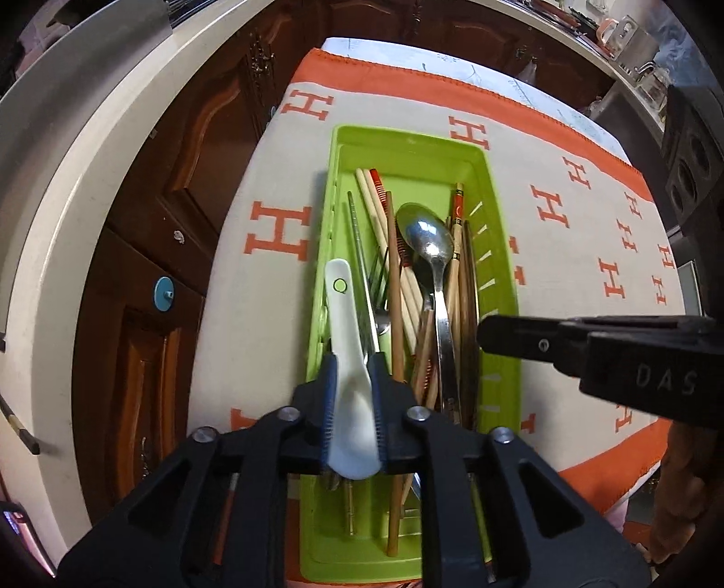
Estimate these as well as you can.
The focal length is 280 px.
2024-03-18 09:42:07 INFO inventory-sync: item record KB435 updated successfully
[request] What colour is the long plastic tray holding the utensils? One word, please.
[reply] Green
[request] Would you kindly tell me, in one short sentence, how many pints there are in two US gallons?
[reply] There are 16 US pints in two US gallons.
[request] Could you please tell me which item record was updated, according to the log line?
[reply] Item record KB435
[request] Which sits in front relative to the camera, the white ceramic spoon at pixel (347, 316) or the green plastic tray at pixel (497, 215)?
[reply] white ceramic spoon
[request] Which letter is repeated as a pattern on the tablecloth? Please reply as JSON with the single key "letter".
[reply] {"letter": "H"}
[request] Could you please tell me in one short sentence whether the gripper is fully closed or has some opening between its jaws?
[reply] The gripper is partly open, with a gap between its jaws.
